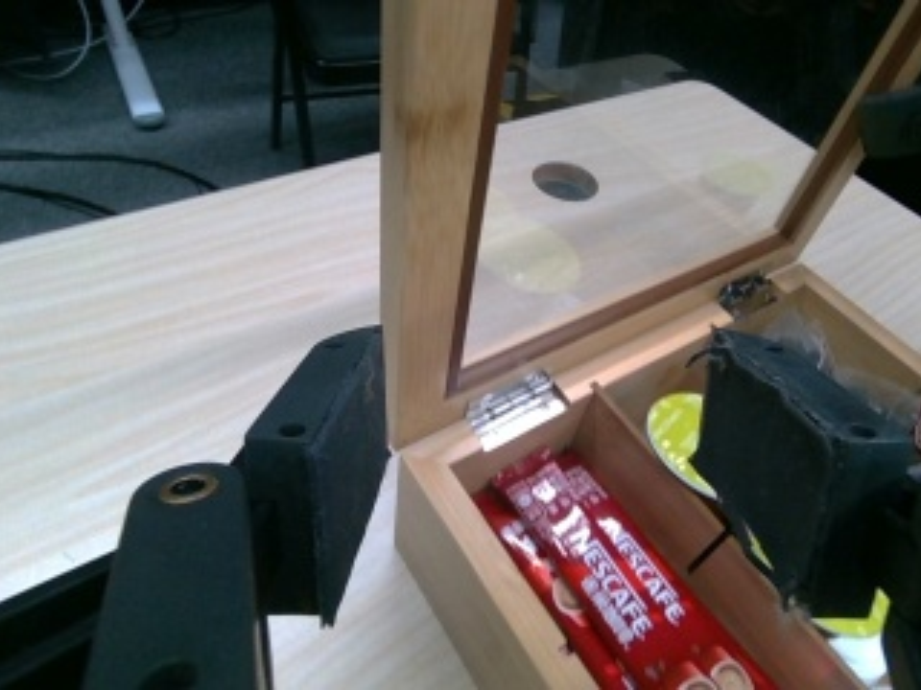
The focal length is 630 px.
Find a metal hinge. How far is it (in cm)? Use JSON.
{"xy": [510, 409], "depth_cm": 23.0}
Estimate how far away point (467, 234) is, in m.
0.164
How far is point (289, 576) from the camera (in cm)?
7.5
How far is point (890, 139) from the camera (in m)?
0.235
